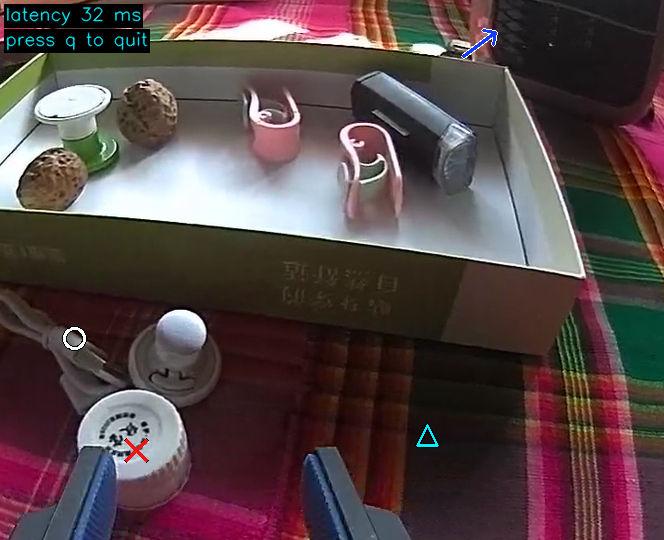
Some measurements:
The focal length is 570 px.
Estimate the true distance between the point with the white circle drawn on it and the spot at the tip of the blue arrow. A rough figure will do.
about 11in
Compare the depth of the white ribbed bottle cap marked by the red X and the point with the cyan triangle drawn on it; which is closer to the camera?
the white ribbed bottle cap marked by the red X
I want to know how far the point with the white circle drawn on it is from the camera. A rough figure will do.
about 6in
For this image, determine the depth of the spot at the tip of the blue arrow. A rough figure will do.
about 11in
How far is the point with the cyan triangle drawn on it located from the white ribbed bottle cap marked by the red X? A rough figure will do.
about 3in
